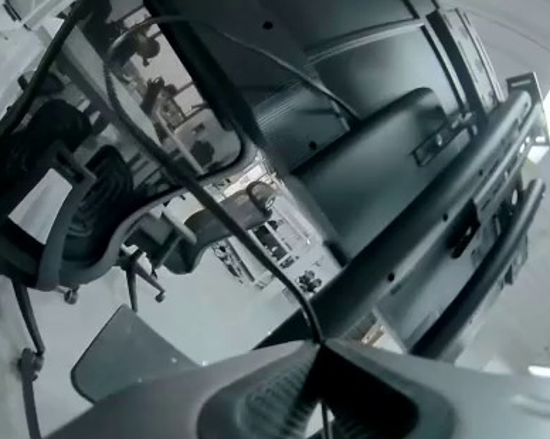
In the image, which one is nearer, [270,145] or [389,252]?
[389,252]

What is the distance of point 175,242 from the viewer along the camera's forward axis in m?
1.001

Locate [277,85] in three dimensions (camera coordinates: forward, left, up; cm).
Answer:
(22.8, 0.2, 15.4)

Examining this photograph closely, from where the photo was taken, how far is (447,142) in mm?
278

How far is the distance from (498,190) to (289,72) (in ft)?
1.358

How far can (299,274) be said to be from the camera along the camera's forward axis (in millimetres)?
4257

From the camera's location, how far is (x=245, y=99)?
22.0 cm

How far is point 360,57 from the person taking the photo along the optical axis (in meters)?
0.265

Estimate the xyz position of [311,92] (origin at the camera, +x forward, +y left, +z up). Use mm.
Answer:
(240, -39, 156)

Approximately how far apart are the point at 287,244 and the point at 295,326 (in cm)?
453.8

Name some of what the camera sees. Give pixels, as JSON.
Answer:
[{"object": "cable", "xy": [213, 204]}]

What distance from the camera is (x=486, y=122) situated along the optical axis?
0.733ft

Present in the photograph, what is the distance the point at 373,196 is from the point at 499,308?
3.769m

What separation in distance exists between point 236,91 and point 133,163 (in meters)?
0.361

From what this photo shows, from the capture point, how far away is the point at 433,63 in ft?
0.930

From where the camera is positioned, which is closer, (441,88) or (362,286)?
(362,286)

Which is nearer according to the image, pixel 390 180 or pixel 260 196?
pixel 390 180

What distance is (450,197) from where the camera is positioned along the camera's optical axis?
187 millimetres
